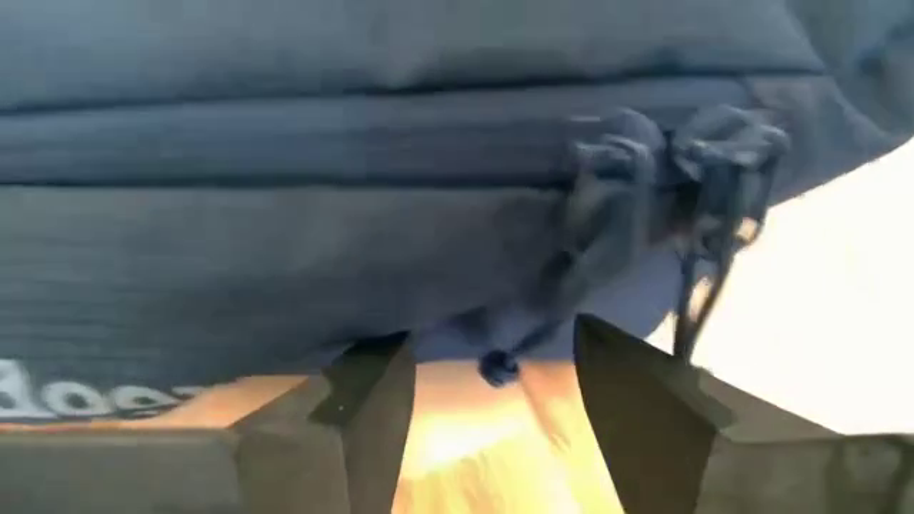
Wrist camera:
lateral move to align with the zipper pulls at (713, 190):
right 4 cm
